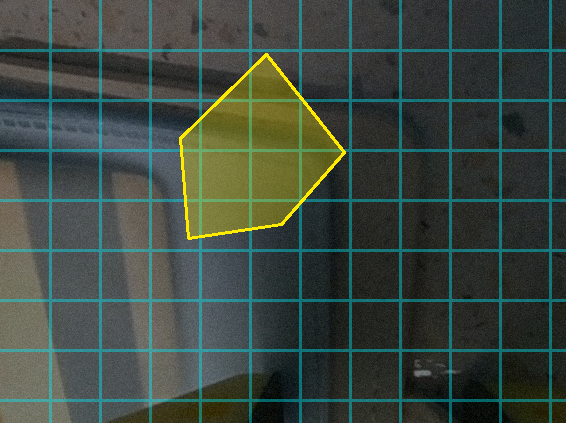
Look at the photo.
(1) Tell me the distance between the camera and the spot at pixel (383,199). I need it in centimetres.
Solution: Maybe 7.8 cm.
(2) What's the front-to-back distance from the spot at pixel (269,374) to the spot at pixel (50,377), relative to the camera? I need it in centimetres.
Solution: That's about 2.0 cm.
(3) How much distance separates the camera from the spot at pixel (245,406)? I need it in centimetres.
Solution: Around 8.2 cm.
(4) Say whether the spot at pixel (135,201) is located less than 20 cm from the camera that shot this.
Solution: yes
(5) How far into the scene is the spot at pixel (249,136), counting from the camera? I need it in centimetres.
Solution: I'd say 8.0 cm.
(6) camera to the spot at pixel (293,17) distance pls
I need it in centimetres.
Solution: Roughly 7.3 cm.
